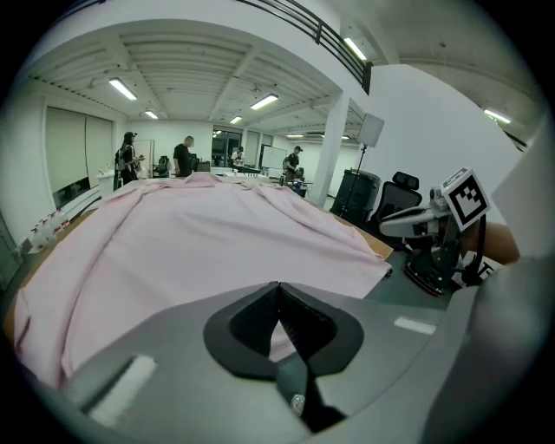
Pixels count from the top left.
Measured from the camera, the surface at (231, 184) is 0.71 m away.
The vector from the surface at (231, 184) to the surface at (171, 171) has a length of 6.31 m.
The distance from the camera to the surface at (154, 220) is 0.26 m.
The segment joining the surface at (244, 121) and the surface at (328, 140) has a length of 5.07 m.
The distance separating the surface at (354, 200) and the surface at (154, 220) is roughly 2.29 m.
